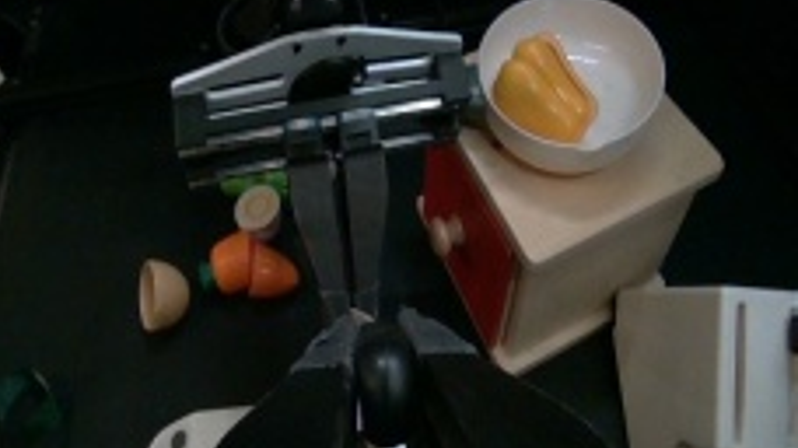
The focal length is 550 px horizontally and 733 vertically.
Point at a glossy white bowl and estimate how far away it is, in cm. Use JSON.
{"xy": [607, 43], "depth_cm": 36.9}
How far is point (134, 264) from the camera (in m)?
0.469
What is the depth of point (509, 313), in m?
0.371
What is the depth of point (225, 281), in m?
0.426
